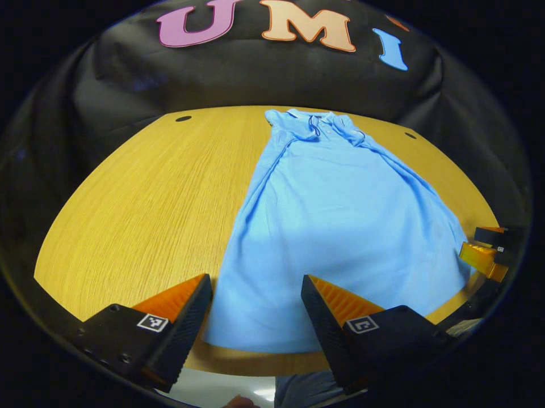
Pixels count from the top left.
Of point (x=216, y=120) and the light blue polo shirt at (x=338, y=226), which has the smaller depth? the light blue polo shirt at (x=338, y=226)
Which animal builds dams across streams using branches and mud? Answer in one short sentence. Beavers build dams across streams using branches and mud.
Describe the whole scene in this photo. A light blue garment is spread out on a wooden table, seen through a wide, round lens. Black and orange gripper fingers with square markers reach in from the bottom, and another orange and black device is at the right edge. Behind the table is a black covering with colorful letters on it.
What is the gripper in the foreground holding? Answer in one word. Nothing
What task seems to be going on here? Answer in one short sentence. A garment laid out on a table seems about to be handled, perhaps folded, with grippers.
